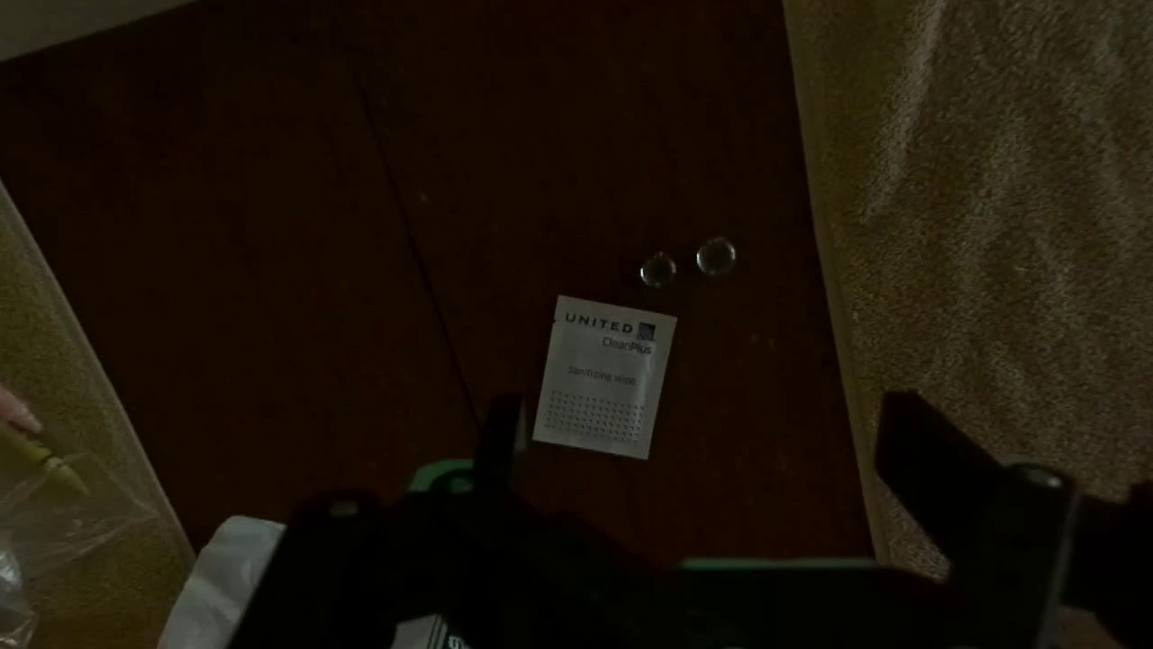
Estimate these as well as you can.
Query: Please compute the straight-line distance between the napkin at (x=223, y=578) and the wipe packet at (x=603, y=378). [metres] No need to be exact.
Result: 0.22 m
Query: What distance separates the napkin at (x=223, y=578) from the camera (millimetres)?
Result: 344 mm
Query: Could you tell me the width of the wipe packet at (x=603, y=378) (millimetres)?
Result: 64 mm
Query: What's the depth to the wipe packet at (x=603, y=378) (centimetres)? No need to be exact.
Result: 36 cm
